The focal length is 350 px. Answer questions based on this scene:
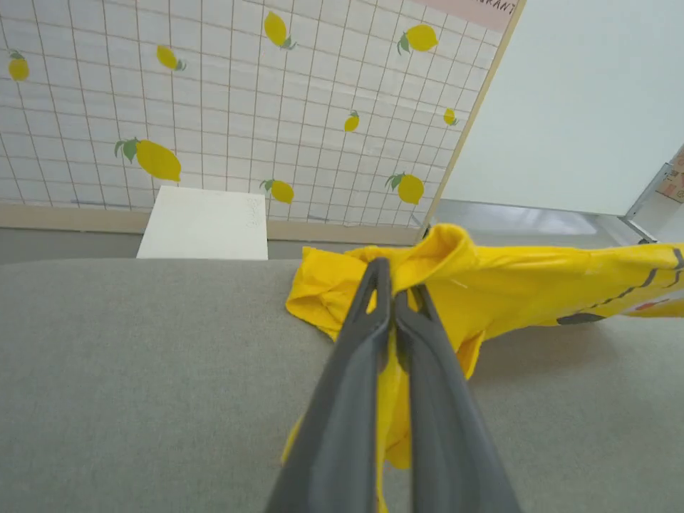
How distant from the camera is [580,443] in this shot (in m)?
0.28

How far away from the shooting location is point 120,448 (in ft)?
0.75

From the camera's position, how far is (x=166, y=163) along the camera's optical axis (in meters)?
0.77

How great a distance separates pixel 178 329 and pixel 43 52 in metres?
0.62

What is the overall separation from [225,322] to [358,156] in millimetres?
617

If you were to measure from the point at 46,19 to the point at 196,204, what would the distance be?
15.05 inches

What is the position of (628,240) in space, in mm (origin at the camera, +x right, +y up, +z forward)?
(1314, 72, 1445)

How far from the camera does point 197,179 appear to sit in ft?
2.64

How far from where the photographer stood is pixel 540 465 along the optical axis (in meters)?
0.26

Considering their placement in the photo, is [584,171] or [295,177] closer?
[295,177]

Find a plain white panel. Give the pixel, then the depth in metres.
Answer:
[600,100], 1.030 metres

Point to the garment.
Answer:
(529,293)

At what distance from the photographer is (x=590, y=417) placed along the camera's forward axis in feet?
0.98

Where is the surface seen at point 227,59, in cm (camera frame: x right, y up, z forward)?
(-21.1, 36.6, 64.7)

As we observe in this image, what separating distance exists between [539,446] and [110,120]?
845 mm

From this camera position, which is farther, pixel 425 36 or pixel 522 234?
pixel 522 234

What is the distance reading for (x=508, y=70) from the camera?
91.0 cm

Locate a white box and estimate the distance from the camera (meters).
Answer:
(205, 224), 0.744 meters

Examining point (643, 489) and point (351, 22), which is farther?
point (351, 22)

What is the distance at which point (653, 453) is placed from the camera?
28.3cm
